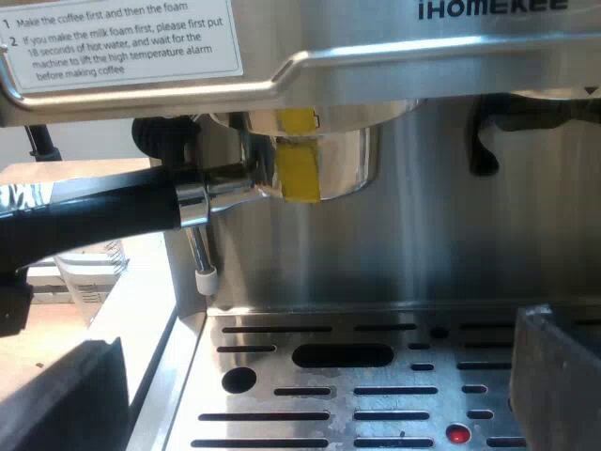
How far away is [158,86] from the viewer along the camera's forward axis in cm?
17.4

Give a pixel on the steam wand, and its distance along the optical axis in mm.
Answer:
[199,249], 330 mm

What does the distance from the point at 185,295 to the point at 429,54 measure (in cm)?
24.3

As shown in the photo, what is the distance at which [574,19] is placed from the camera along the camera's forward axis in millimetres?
156

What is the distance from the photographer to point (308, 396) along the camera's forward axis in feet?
0.969

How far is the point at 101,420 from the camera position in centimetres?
9.6

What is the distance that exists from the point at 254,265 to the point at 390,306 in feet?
0.282

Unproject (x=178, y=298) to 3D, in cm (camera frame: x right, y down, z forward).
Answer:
(-8.1, 3.9, 36.0)

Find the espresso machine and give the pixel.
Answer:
(405,235)

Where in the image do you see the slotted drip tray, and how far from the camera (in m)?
[375, 377], 0.302 m

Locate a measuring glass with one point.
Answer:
(90, 272)

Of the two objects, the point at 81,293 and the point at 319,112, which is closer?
the point at 319,112

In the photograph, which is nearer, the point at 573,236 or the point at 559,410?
the point at 559,410

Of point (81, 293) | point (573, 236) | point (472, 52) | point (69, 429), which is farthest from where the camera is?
point (81, 293)

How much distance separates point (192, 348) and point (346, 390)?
9.7 cm

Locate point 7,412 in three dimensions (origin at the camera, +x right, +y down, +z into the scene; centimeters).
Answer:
(-4.0, 2.4, 7.7)

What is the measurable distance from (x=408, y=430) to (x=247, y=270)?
13.2 centimetres

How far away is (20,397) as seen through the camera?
81mm

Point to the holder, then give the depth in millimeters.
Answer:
(351, 164), 232 millimeters

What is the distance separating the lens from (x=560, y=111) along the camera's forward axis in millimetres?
275

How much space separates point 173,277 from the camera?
0.354 metres

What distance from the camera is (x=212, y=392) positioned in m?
0.304

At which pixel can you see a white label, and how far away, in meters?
[117,37], 0.166 meters
